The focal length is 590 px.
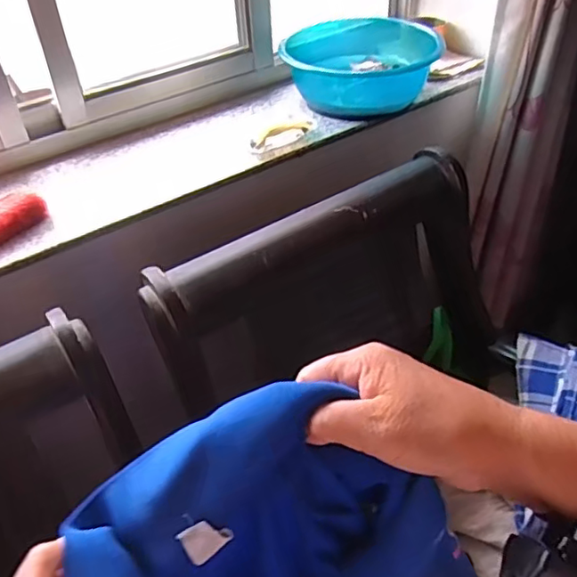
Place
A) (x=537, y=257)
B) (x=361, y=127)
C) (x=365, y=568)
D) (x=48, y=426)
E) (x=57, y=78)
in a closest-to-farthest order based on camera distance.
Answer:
1. (x=365, y=568)
2. (x=48, y=426)
3. (x=57, y=78)
4. (x=361, y=127)
5. (x=537, y=257)

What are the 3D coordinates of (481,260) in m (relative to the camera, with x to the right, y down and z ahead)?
(0.460, -0.067, 1.395)

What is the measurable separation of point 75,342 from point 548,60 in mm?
967

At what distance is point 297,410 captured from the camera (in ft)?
1.012

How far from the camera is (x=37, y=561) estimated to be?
33.9 cm

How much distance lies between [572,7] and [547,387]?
0.671m

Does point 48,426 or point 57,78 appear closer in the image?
point 48,426

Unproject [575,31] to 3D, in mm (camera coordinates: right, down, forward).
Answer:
(520, -465, 1060)

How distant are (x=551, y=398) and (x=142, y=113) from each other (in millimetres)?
893

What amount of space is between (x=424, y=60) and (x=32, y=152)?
0.735 m

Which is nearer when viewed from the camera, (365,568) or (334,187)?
(365,568)

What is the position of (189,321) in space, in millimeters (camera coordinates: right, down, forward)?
(-139, 47, 817)

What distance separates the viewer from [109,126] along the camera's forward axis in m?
1.069

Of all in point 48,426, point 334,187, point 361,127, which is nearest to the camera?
point 48,426

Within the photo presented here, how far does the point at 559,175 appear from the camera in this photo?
1.293m

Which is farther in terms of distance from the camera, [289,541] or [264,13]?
[264,13]

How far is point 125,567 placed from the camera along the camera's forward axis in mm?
362

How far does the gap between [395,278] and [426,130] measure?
45.6cm

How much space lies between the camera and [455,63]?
127.3 centimetres

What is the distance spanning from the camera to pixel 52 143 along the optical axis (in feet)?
3.332

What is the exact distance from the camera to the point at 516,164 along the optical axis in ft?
4.104

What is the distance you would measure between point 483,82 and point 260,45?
45.2 centimetres

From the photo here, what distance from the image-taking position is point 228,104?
1182 millimetres
